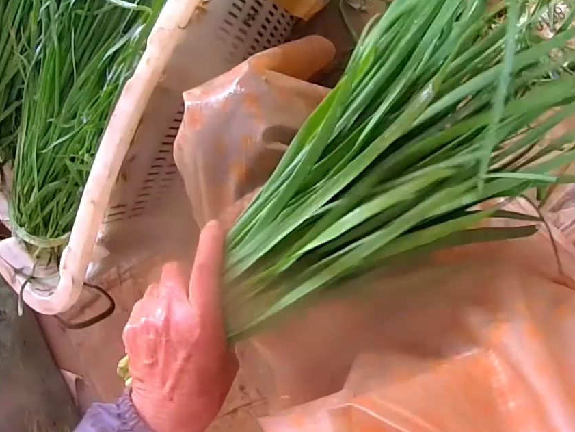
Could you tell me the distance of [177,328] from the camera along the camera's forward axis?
26.7 centimetres

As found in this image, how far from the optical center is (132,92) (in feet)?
1.244

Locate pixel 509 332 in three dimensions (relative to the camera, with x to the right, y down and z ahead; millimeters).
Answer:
(120, 67, 202)

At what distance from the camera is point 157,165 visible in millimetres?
522

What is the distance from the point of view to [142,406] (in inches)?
10.38

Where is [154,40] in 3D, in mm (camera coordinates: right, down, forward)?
(-135, -164, 366)

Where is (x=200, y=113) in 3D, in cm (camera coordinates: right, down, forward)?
(-6.8, -7.6, 30.8)

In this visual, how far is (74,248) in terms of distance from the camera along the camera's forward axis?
430mm

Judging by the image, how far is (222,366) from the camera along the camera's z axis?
27.9 centimetres

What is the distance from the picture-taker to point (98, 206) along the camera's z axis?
16.41 inches

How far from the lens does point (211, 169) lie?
0.308m

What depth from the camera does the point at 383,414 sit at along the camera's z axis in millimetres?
165
